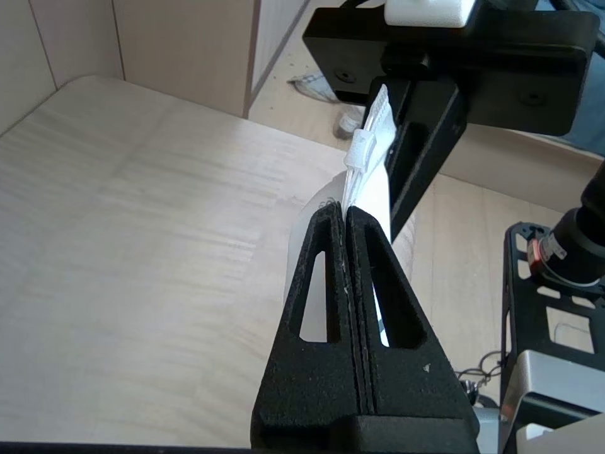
### Is distance camera to the spot at pixel (493, 236) smaller than 60 centimeters? (Y/N)
N

### Is distance camera to the spot at pixel (293, 55) smaller than 410 centimeters? (Y/N)
Y

### Is distance camera to the spot at pixel (273, 269) smaller than 20 centimeters? (Y/N)
N

### Is distance camera to the spot at pixel (4, 273) smaller than 50 centimeters? (Y/N)
Y

